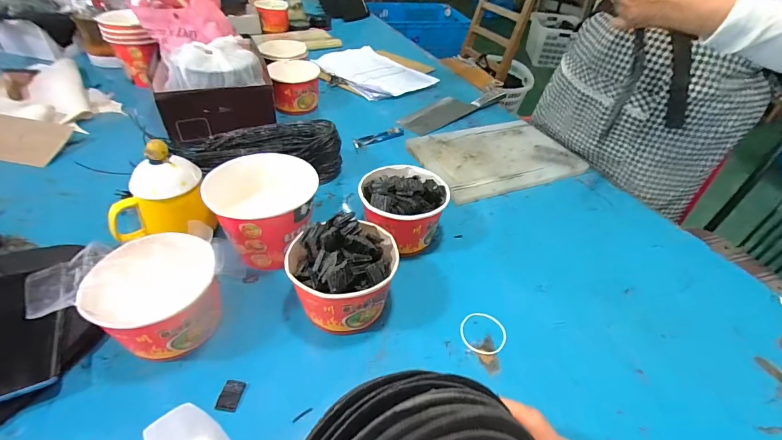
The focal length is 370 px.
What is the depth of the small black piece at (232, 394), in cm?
36.5
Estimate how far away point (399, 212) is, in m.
0.479
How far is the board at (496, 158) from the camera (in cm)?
72.2
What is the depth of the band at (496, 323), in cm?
44.0
